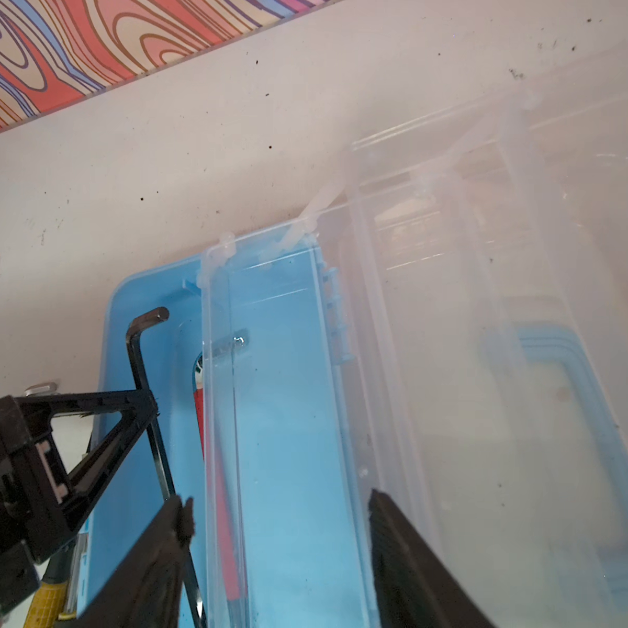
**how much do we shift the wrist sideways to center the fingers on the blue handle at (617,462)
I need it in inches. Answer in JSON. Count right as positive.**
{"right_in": 7.1}

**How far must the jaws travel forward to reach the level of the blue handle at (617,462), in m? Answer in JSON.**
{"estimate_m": 0.065}

